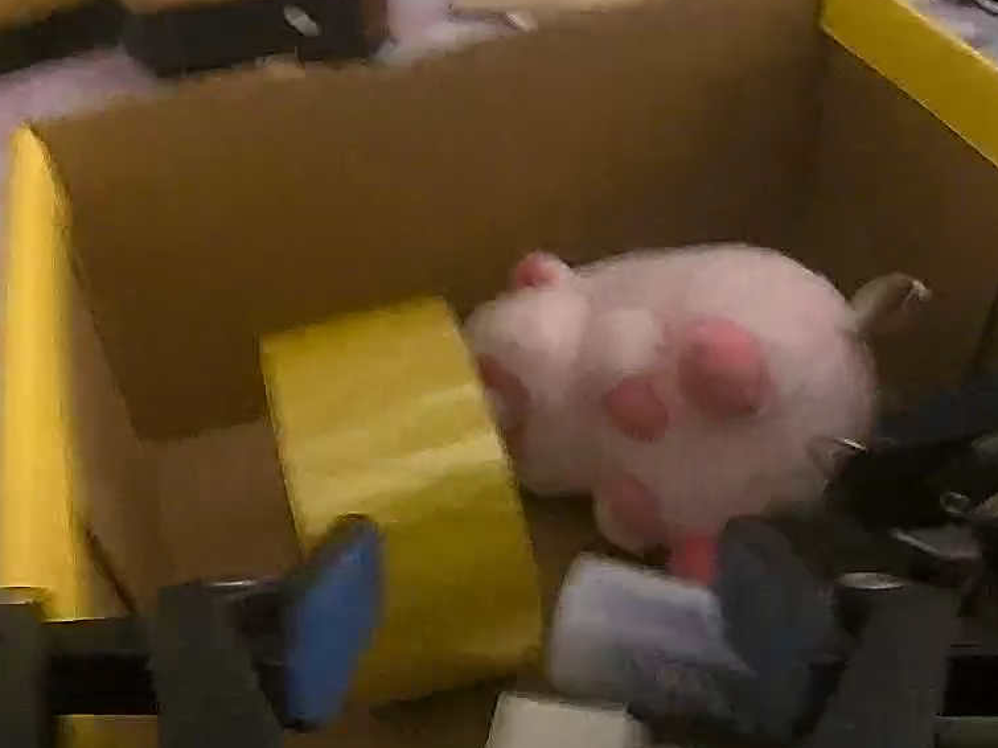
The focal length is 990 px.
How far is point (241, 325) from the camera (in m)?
0.270
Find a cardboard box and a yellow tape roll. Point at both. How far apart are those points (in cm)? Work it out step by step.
Cardboard box: at (450, 164), depth ≈ 26.5 cm
Yellow tape roll: at (397, 468), depth ≈ 18.6 cm
Gap in the image plane ≈ 6.9 cm
Depth gap = 26.5 − 18.6 = 7.9 cm
Total distance = √(gap in the image plane² + depth gap²) = √(6.9² + 7.9²) = 10.5 cm
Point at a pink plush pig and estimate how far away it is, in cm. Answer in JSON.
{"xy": [688, 375], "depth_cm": 21.5}
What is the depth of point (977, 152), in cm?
23.8
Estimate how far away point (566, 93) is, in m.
0.267
